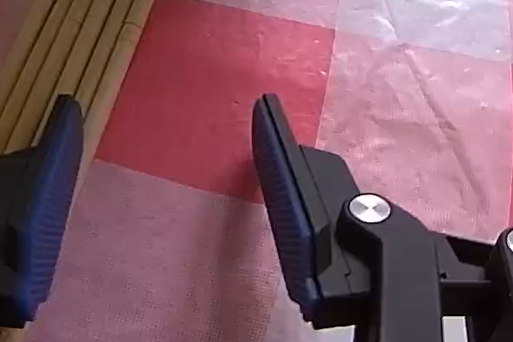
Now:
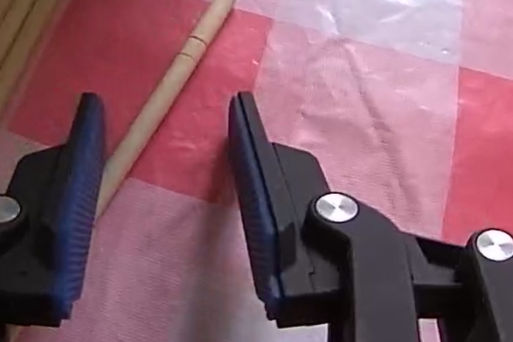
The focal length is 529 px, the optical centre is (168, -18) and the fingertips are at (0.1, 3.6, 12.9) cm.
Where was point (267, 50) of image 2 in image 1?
[332, 60]
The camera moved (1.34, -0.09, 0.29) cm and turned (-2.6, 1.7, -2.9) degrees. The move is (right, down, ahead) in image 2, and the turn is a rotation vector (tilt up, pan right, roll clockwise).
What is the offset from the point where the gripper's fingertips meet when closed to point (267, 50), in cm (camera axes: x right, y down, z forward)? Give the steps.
Same point in image 1: (332, 60)
Lens distortion: too large to triangulate
Depth by eye ≈ 13.6 cm
Right of the camera = (x − centre x) × depth ÷ focal length = (267 − 168) × 13.6 ÷ 529 = 2.5 cm
Down from the camera = (y − centre y) × depth ÷ focal length = (50 − (-18)) × 13.6 ÷ 529 = 1.7 cm
Offset = (right, down, depth) − fingertips = (2.5, 1.7, 13.6) − (0.1, 3.6, 12.9) = (2.4, -1.9, 0.7) cm
Is that point where the fingertips would close? maybe
